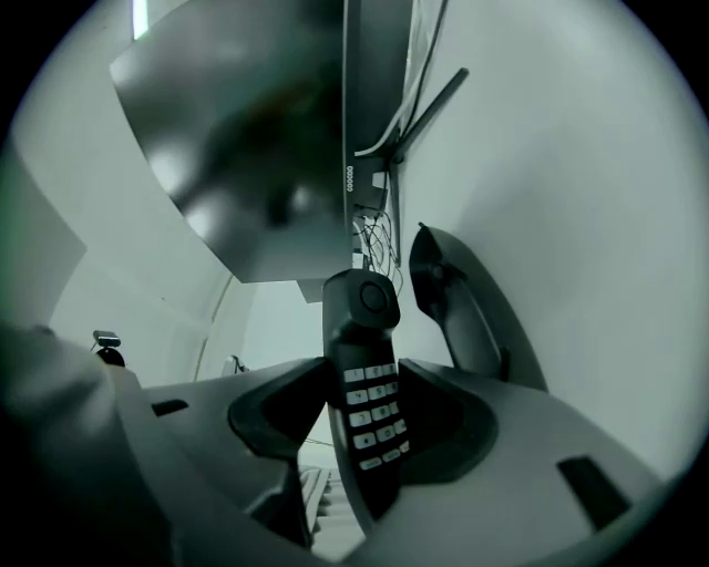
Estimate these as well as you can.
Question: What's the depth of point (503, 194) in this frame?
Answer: Roughly 9.4cm

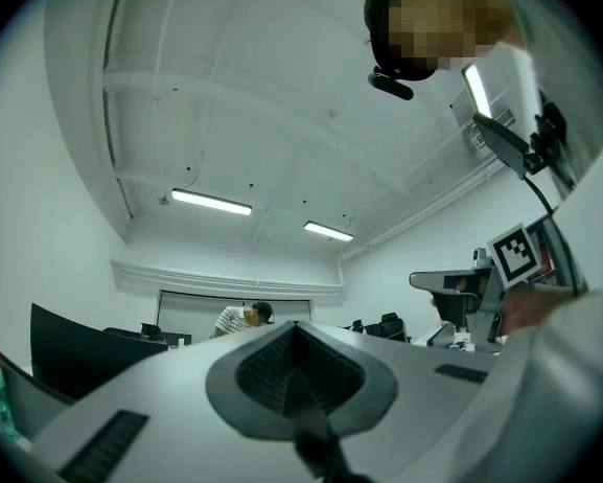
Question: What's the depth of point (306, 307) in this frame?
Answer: Roughly 406.7cm

